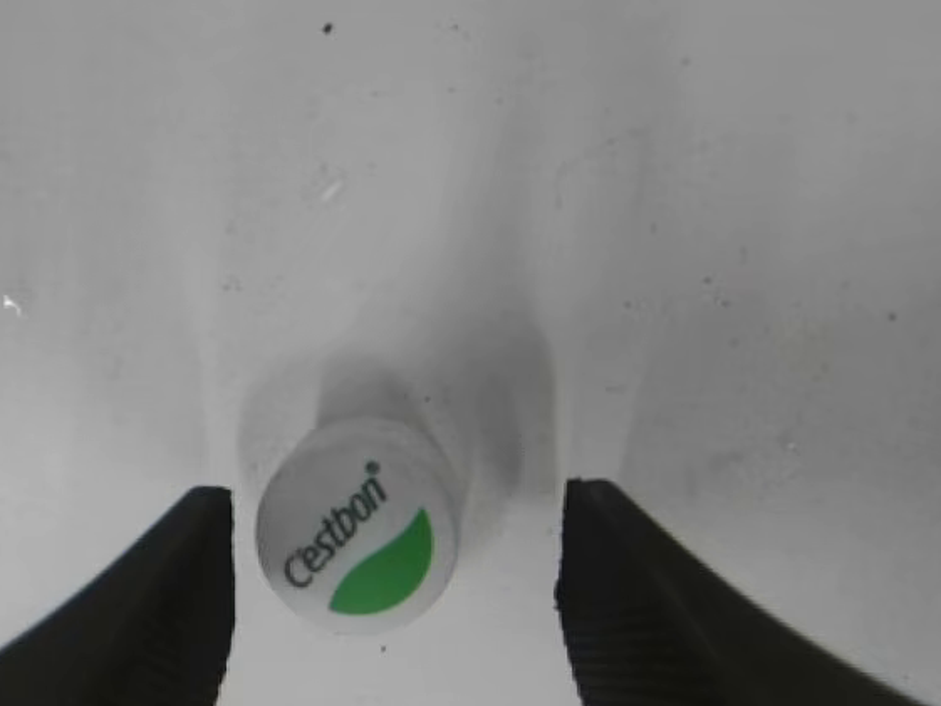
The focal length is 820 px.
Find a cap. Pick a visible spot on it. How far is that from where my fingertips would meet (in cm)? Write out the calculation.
Where the fingertips would meet: at (400, 544), depth: about 12.1 cm
Cap: at (356, 547), depth: about 11.9 cm
Ahead = object depth - fingertip depth = 11.9 - 12.1 = -0.2 cm
Right of the fingertips: about -0.6 cm
Down from the fingertips: about 0.0 cm
Distance = sqrt(ahead^2 + right^2 + down^2) = sqrt((-0.2)^2 + (-0.6)^2 + 0.0^2) = 0.6 cm
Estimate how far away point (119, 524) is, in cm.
13.5
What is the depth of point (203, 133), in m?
0.12
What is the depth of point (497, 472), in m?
0.13
